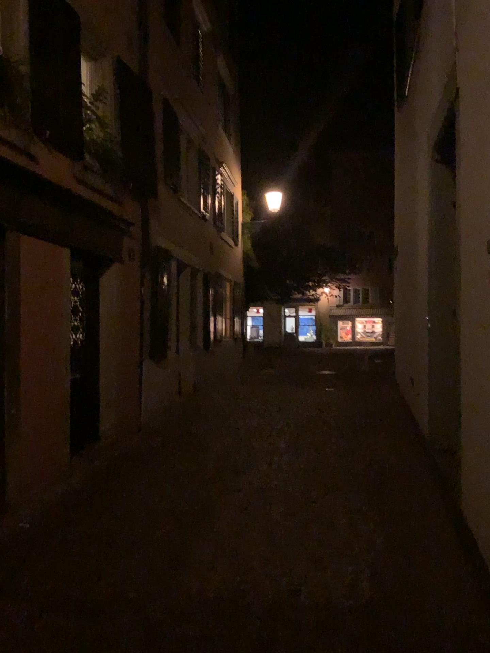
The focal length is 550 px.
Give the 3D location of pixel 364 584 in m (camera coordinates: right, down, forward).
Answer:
(0.68, 1.48, 3.05)

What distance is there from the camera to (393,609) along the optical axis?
279cm

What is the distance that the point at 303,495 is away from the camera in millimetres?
4465

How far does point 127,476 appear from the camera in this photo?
4.96m

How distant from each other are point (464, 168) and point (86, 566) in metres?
3.40

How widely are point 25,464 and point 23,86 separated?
2.81 m

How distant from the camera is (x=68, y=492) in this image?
4.52 metres

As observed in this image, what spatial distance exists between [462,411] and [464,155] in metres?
1.62

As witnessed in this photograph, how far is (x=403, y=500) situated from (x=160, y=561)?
1959mm

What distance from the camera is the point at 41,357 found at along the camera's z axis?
447cm

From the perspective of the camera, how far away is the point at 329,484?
467cm

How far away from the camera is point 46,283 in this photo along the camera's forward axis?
179 inches

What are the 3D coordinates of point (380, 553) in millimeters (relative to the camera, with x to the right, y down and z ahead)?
(848, 1458, 3393)

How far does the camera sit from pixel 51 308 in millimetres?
4633

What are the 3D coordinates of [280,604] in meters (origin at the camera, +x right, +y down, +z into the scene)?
(0.19, 1.51, 2.88)

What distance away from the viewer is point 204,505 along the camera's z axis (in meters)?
4.32

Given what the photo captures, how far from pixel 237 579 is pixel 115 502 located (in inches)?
60.8
